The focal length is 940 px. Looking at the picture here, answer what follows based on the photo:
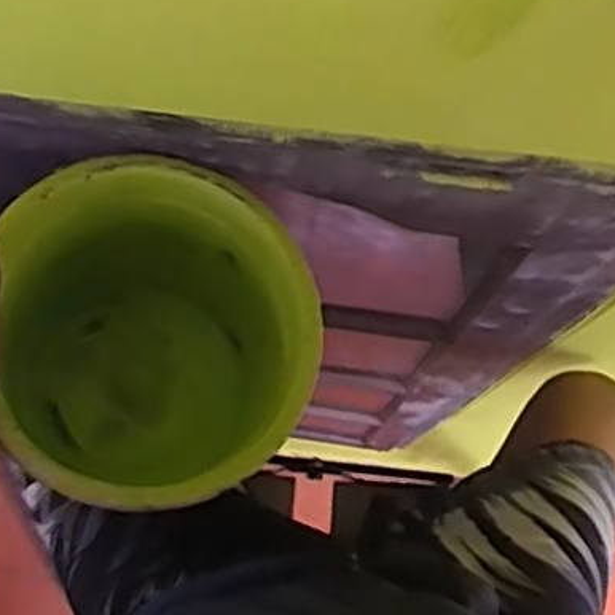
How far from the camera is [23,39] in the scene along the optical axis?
45.21 inches

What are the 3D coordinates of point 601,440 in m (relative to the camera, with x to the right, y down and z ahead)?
(0.300, 0.135, 0.982)

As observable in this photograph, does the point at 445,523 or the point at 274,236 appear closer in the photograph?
the point at 274,236

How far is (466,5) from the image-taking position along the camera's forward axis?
0.398m

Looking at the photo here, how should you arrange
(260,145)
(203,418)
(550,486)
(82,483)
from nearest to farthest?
(82,483)
(260,145)
(203,418)
(550,486)

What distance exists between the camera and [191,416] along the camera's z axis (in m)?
0.752

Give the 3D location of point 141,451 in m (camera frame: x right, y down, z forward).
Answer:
(-0.130, 0.112, 0.736)

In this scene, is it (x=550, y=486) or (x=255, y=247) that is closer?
(x=255, y=247)

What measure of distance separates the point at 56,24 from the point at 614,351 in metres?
1.847

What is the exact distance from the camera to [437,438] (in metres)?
1.990

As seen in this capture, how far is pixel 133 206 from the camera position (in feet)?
2.106

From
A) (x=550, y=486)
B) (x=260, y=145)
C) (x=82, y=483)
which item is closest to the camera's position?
(x=82, y=483)

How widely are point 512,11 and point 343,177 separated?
262 mm

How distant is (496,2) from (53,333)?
0.490 metres

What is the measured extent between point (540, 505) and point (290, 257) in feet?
1.106

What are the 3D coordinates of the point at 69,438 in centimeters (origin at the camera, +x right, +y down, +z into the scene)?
(-18.5, 10.1, 72.9)

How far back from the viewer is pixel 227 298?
77.7 centimetres

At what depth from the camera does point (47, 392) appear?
0.747m

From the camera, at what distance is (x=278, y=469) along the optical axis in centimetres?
85.8

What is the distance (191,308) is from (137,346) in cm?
5.4

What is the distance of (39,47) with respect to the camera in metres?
1.154

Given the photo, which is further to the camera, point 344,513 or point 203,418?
point 344,513

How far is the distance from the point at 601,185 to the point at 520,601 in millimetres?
325
